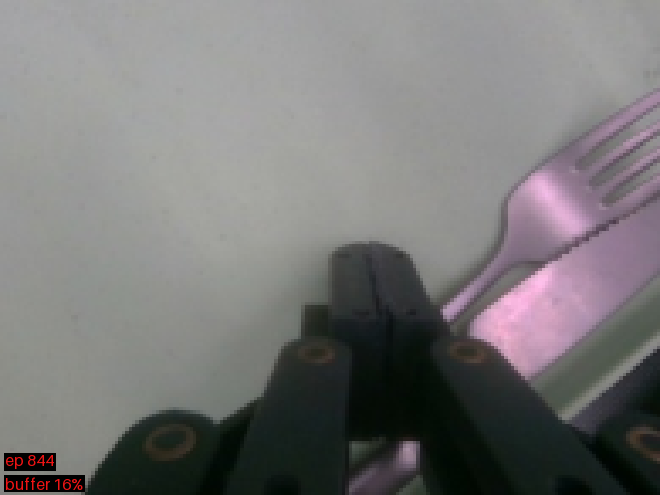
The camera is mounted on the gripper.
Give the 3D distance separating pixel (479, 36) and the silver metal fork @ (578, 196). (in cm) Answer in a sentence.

I'd say 4.9 centimetres.

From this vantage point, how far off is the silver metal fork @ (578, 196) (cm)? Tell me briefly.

11.7 centimetres from the camera.

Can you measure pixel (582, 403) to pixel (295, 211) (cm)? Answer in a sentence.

It's about 8.1 centimetres.

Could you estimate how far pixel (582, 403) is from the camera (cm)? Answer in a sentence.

The camera is 10.4 centimetres from pixel (582, 403).

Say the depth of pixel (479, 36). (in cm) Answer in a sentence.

The camera is 11.7 centimetres from pixel (479, 36).

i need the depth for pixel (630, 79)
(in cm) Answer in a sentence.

Its depth is about 12.1 centimetres.

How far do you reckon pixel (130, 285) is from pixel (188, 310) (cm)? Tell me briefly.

1.5 centimetres

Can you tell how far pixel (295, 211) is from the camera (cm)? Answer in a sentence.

Its depth is about 11.1 centimetres.

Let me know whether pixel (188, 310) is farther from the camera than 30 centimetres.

Nope.

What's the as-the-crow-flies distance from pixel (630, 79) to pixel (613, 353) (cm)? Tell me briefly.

Roughly 7.3 centimetres.

